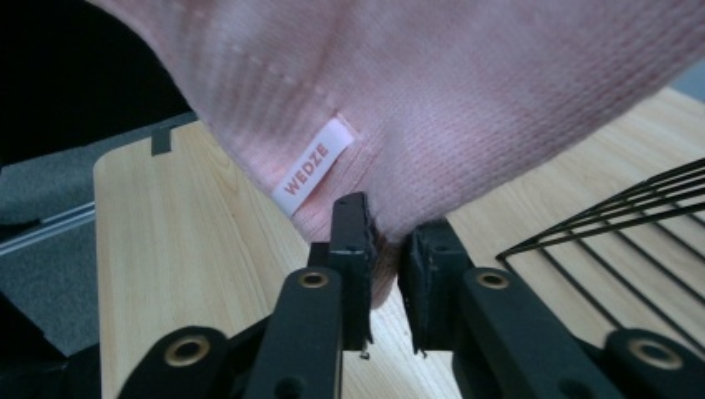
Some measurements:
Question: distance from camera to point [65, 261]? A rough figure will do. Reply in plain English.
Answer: The camera is separated from point [65, 261] by 1105 mm.

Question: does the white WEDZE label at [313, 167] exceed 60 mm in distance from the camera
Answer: yes

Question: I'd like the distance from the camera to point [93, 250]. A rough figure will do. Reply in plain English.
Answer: The depth at point [93, 250] is 1124 mm.

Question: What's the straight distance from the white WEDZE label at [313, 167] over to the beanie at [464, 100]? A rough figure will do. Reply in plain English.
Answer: The segment joining the white WEDZE label at [313, 167] and the beanie at [464, 100] has a length of 69 mm.

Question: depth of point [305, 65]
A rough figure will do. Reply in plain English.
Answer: From where the picture was taken, point [305, 65] is about 128 mm away.

